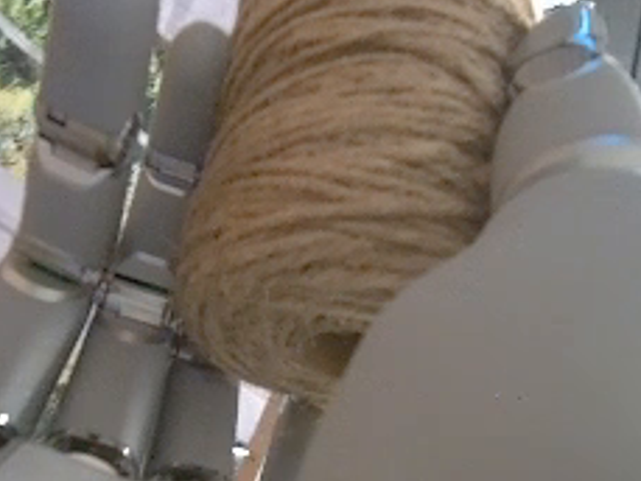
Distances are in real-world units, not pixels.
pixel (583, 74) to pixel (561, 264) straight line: 2 inches
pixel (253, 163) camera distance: 4 inches
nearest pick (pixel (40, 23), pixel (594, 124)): Pixel (594, 124)
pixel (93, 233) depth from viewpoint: 4 inches
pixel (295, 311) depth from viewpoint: 4 inches
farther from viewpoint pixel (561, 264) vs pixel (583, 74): Pixel (583, 74)
